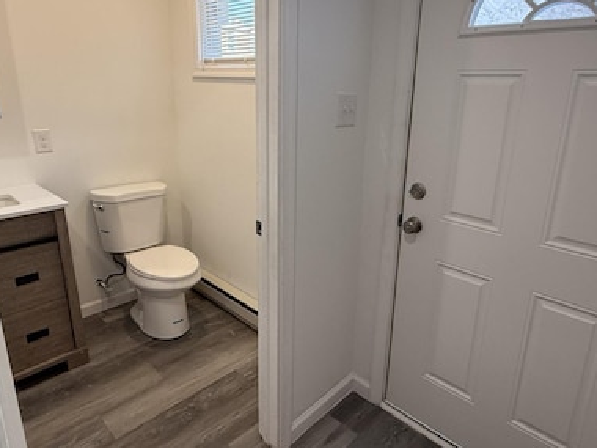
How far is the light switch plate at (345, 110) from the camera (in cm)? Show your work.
Opposite edges: (347, 93), (345, 127)
Actual size ≈ 12.8 cm
Size in the image = √((347 − 345)² + (127 − 93)²) = 34 px
Focal length ≈ 400 px
Distance from the camera = focal length × actual size ÷ size in the image = 400 × 12.8 ÷ 34 = 150.6 cm
